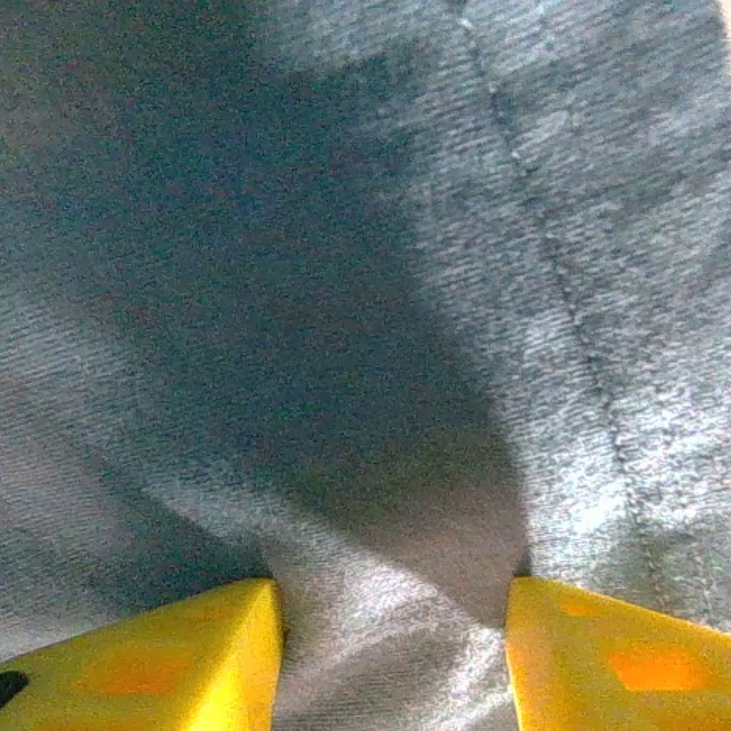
**Question:** How far am I from the grey cloth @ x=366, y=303, measured at the fingertips? A rough figure will do.
**Answer:** ~5 centimeters

